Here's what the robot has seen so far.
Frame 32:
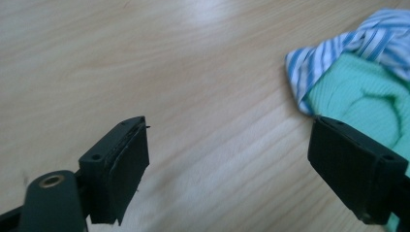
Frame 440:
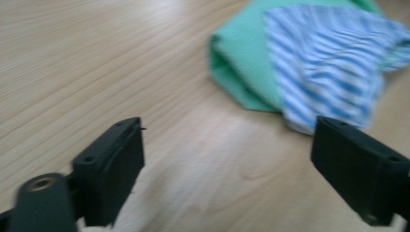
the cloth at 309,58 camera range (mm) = 162
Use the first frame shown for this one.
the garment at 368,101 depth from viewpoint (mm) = 145
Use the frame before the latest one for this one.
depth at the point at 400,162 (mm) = 61
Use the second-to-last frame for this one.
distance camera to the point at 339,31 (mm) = 186
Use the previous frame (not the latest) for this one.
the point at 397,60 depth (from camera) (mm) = 146
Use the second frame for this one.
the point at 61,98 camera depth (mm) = 147
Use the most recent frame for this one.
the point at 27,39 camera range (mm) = 171
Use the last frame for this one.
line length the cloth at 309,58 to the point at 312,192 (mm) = 99
